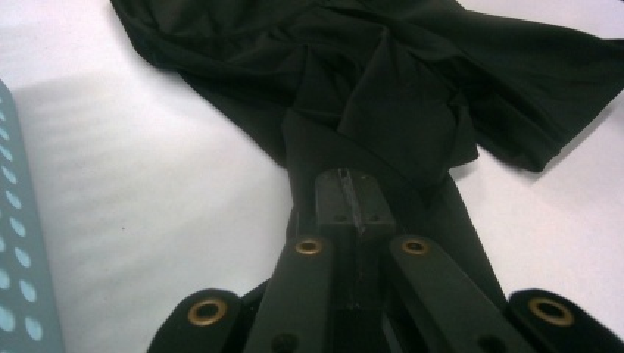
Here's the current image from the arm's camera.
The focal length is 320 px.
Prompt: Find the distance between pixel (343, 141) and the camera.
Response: around 17.7 centimetres

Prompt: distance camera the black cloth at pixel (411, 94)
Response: around 22.0 centimetres

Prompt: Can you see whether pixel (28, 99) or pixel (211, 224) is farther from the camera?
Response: pixel (28, 99)

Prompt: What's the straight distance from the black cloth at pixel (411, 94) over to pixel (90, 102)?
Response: around 21.3 centimetres

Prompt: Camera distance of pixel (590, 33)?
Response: around 34.7 centimetres

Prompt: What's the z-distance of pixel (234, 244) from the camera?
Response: around 16.3 centimetres

